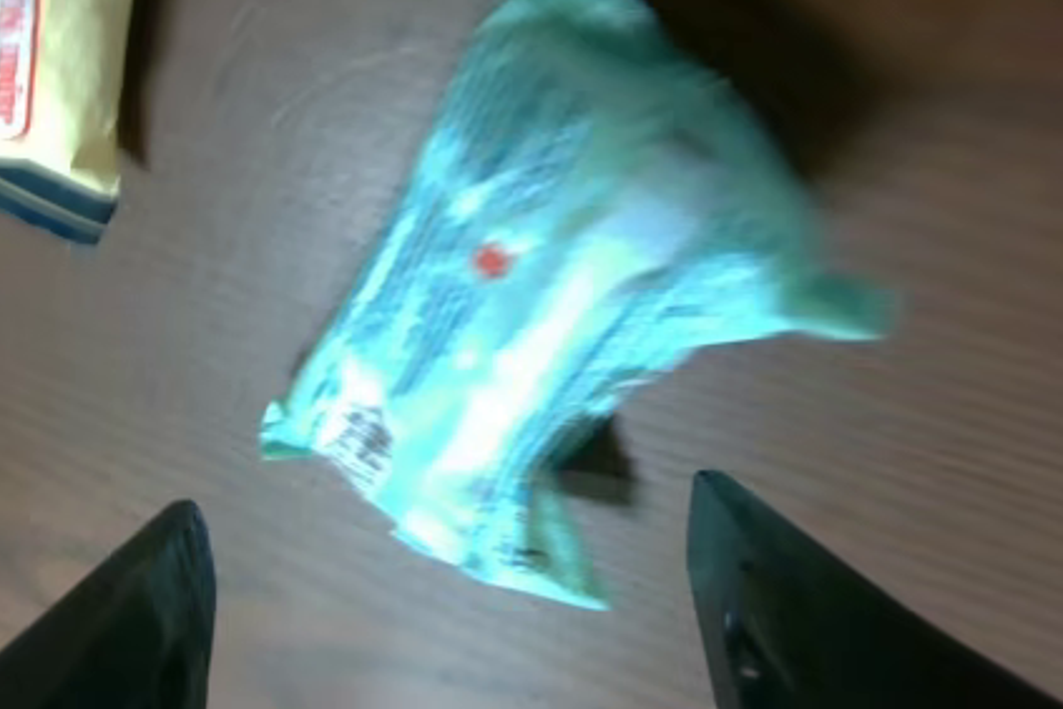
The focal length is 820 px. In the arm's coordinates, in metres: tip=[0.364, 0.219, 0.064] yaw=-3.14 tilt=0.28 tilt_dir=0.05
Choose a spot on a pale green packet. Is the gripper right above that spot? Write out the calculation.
Pale green packet: at (596, 247)
Going straight down, the gripper lands at: (500, 356)
Offset right in the picture ≈ 0.014 m
Offset up in the picture ≈ 0.022 m
Picture right, in the arm's axes = (cos(yaw), sin(yaw)) = (cos(-3.14), sin(-3.14)) = (-1.000, -0.002)
Picture up, in the arm's axes = (-sin(yaw), cos(yaw)) = (0.002, -1.000)
Move = offset right * picture right + offset up * picture up = 0.014 * (-1.000, -0.002) + 0.022 * (0.002, -1.000) = (-0.014, -0.022) m
Goal = tip + move = (0.364, 0.219) + (-0.014, -0.022) = (0.350, 0.197) m
Distance to move = sqrt((-0.014)^2 + (-0.022)^2) = 0.026 m
Lined up (within 0.02 m)? 0.026 >= 0.02, so no
